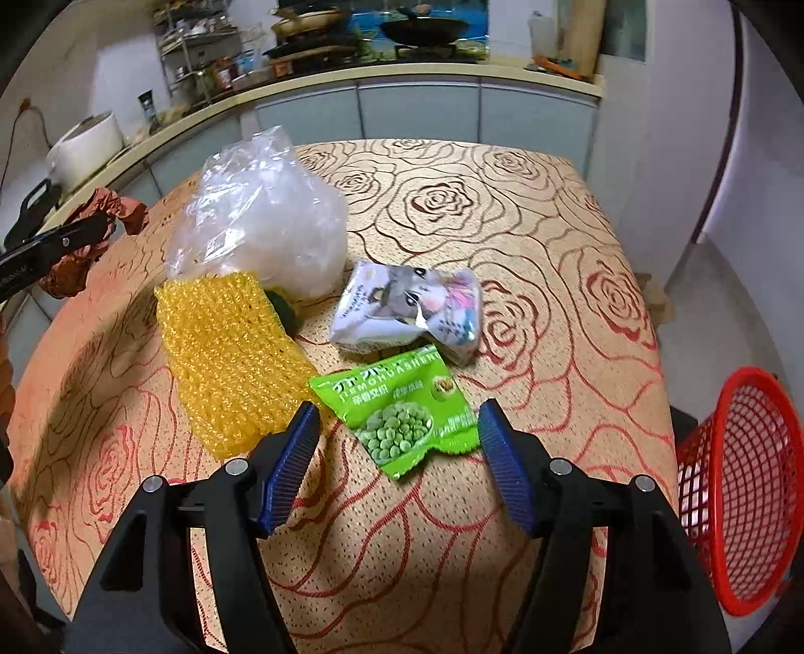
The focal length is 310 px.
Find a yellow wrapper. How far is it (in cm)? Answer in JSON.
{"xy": [241, 373], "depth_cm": 10.8}
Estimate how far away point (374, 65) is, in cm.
67.2
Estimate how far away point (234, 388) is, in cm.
10.3
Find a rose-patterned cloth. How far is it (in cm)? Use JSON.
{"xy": [375, 564], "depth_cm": 9.6}
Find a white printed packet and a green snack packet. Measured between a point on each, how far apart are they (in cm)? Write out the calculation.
White printed packet: at (389, 305), depth ≈ 13.6 cm
Green snack packet: at (403, 405), depth ≈ 12.0 cm
Difference across the image ≈ 4.1 cm
Depth difference = 13.6 - 12.0 = 1.6 cm
Total distance = sqrt(difference across the image^2 + depth difference^2) = sqrt(4.1^2 + 1.6^2) = 4.4 cm
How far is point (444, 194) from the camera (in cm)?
26.1
